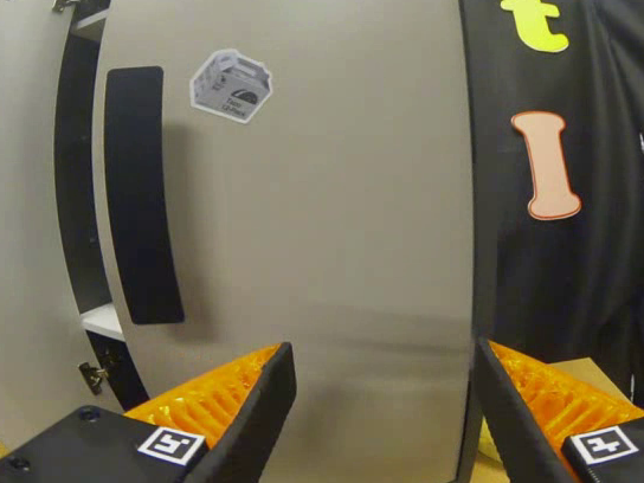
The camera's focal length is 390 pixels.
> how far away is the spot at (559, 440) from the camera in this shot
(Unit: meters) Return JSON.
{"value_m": 0.073}
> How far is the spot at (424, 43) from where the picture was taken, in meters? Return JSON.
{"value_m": 0.223}
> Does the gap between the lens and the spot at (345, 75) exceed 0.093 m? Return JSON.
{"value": true}
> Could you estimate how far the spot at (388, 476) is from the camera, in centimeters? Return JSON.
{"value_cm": 32.4}
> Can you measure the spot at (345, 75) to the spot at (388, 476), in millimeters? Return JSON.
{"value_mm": 423}
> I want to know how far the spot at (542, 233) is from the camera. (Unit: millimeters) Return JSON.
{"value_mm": 846}
